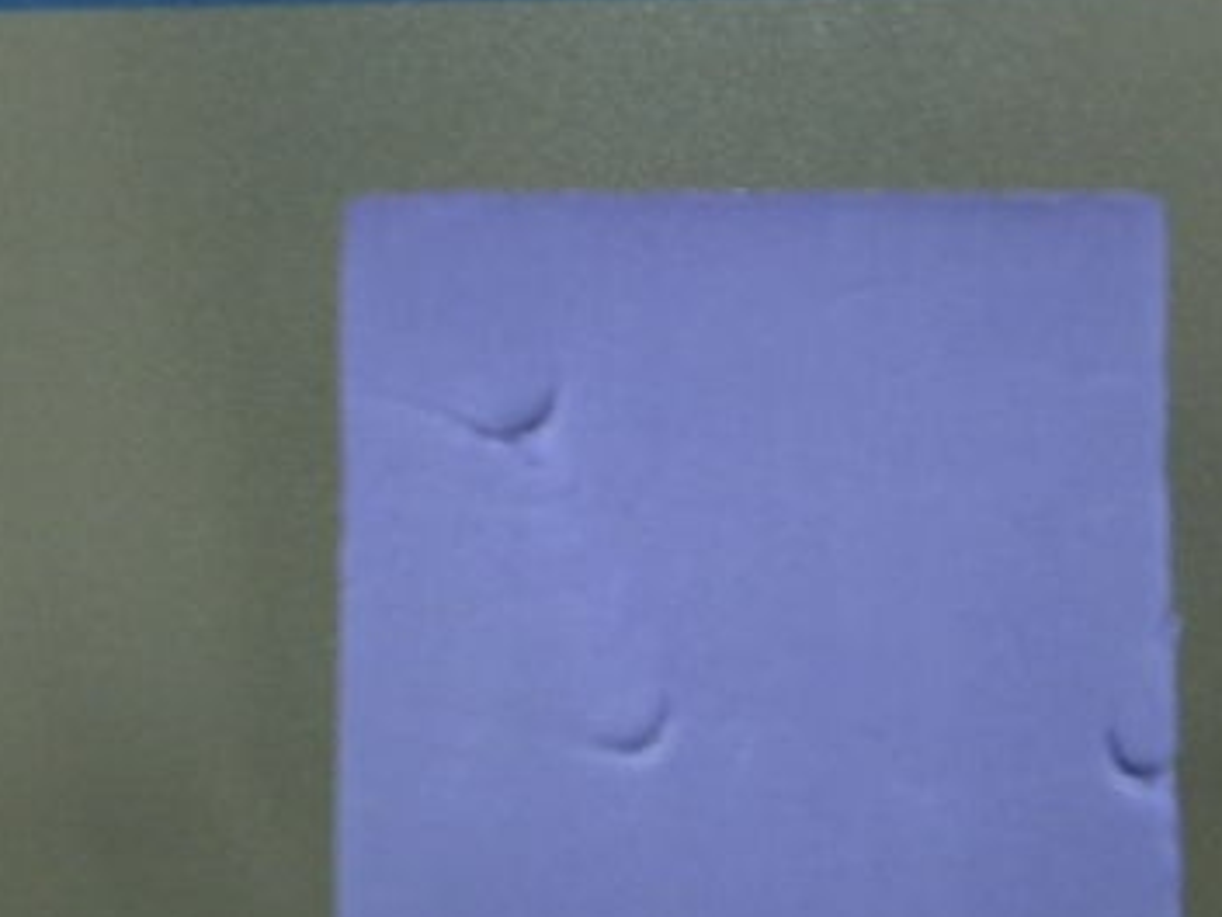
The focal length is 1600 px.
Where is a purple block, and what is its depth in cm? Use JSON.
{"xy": [762, 609], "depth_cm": 11.7}
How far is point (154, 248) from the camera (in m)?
0.180
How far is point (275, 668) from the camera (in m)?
0.178
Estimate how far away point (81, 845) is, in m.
0.178
